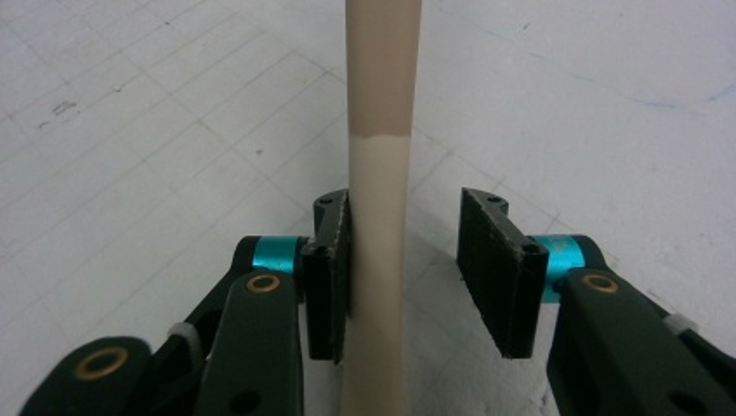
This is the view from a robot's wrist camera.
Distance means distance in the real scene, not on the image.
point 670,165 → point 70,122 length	212 mm
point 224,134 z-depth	135 mm
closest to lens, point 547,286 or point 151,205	point 547,286
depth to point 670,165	122 mm
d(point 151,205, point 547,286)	117 mm
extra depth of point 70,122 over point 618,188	22 mm
